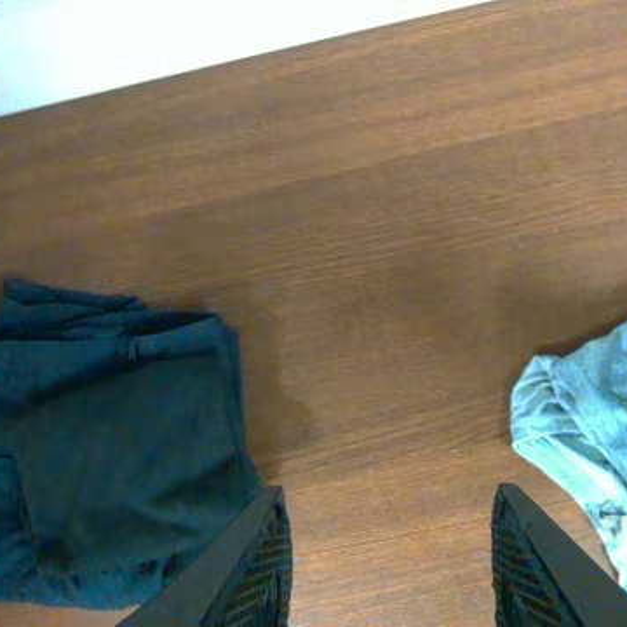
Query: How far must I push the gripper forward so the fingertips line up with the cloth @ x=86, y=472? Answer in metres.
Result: The cloth @ x=86, y=472 is 0.257 metres ahead.
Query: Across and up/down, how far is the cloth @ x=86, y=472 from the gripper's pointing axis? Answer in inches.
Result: The gripper should go 9.2 inches to the left and 8.7 inches down.
